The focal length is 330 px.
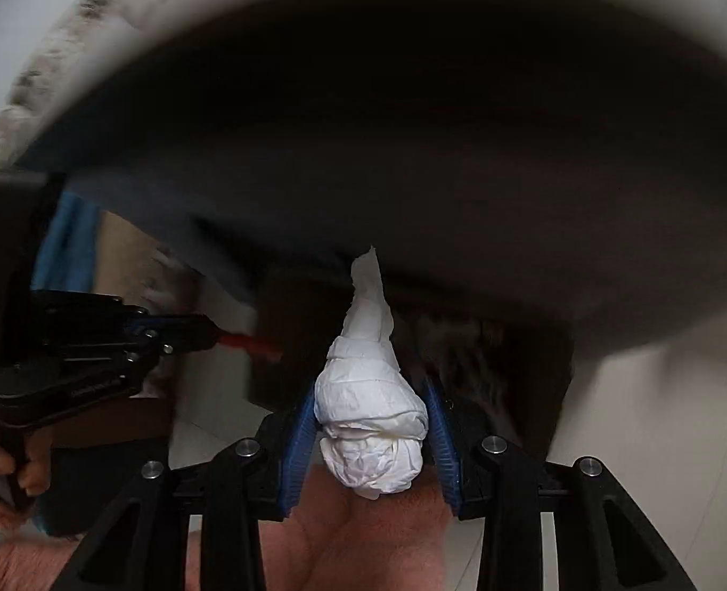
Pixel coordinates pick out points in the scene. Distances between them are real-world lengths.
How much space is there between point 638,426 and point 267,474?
83.5 cm

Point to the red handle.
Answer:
(252, 345)

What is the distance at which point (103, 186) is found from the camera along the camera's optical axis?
0.208 meters

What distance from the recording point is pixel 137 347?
0.455 feet

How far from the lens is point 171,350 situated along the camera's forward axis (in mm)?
168

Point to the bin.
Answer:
[519, 362]

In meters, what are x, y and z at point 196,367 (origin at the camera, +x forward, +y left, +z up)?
(0.829, 0.475, -0.201)

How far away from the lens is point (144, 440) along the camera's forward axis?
2.517 feet

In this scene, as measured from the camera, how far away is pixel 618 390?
1.793 ft

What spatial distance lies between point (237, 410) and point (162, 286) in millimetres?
392

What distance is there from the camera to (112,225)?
58.4 centimetres

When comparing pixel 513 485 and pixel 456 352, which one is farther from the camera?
pixel 456 352

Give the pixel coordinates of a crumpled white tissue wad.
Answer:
(369, 405)

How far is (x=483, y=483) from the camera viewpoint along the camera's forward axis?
0.064m

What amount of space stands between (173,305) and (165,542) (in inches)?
36.48

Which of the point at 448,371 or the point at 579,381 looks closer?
the point at 448,371

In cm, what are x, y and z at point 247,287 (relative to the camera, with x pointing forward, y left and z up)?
(43.5, 16.1, 1.2)

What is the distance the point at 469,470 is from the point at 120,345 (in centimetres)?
15.9

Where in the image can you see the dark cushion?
(423, 149)

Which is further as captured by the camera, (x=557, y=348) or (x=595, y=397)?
(x=595, y=397)

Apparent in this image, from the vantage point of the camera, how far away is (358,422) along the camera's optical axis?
9.6 cm
